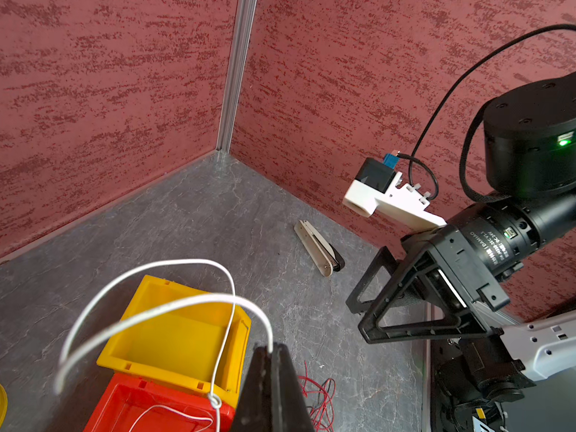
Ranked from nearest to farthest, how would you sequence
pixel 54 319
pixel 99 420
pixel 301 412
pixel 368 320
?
pixel 301 412, pixel 368 320, pixel 99 420, pixel 54 319

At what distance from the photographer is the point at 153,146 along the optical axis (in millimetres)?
584

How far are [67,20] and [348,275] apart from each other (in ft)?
2.188

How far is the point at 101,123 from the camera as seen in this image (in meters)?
0.439

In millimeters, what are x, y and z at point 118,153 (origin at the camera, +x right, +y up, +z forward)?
(-361, 124, 506)

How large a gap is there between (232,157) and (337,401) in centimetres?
65.4

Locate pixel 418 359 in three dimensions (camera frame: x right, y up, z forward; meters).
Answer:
(0.264, -0.274, 0.528)

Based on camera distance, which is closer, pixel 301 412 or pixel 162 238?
pixel 301 412

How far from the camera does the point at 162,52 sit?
48.3 centimetres

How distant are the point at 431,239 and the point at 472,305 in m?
0.050

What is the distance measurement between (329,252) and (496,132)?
17.57 inches

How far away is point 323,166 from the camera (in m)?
0.749

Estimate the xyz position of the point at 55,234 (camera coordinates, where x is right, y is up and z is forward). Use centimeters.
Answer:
(-43.2, -3.1, 43.2)

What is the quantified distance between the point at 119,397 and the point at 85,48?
18.10 inches

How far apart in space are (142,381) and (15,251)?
0.337m

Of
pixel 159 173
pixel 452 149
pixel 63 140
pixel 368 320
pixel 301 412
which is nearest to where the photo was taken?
pixel 301 412

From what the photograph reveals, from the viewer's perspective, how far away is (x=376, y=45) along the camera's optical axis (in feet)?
1.858

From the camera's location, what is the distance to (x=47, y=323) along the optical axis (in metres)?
0.341

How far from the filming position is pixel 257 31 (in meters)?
0.650

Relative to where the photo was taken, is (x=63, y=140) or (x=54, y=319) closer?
(x=54, y=319)

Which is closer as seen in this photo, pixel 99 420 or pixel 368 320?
pixel 368 320

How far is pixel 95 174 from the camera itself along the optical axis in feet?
1.573

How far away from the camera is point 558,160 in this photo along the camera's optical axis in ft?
0.596
